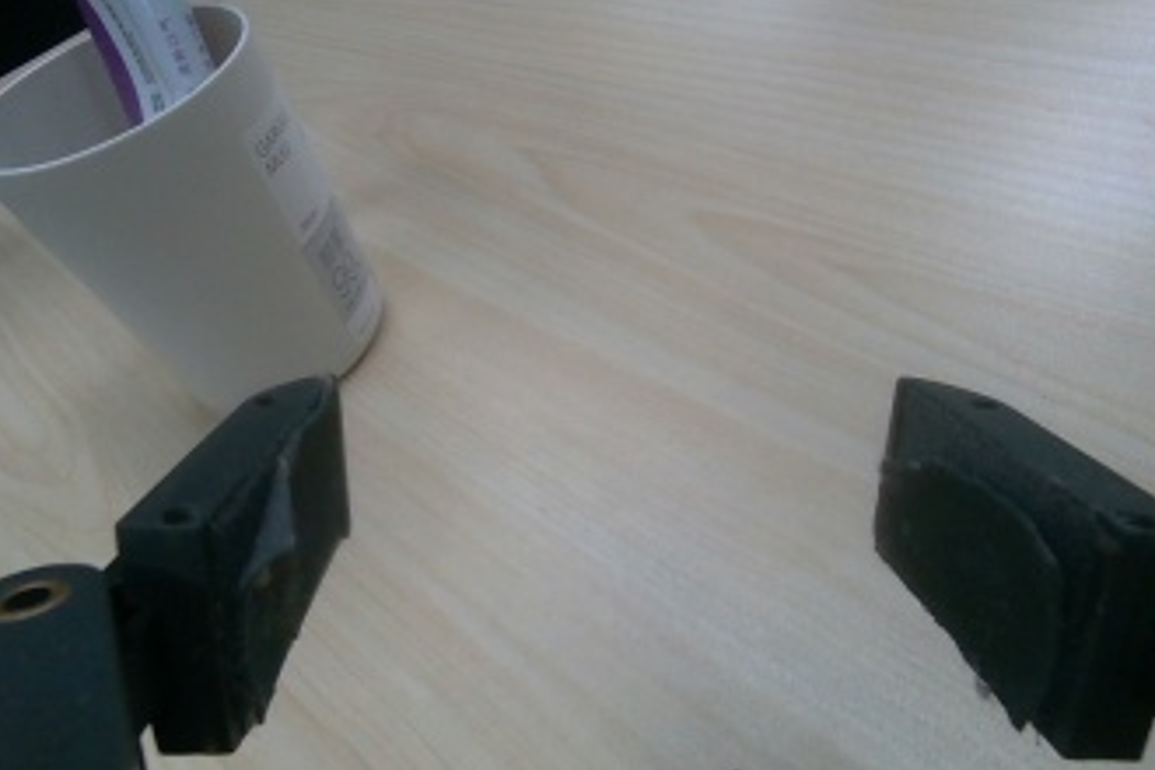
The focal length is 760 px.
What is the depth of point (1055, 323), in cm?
19.2
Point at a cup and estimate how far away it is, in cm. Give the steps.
Location: (180, 208)
Edges: (76, 275), (313, 154)
Size in pixels = √((313 − 76)² + (275 − 154)²) = 266 px
Actual size ≈ 6.7 cm
Depth = focal length × actual size ÷ size in pixels = 760 × 6.7 ÷ 266 = 19.1 cm
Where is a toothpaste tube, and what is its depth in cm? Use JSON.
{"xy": [162, 43], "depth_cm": 19.0}
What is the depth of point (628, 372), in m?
0.22
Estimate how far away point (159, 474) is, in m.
0.24
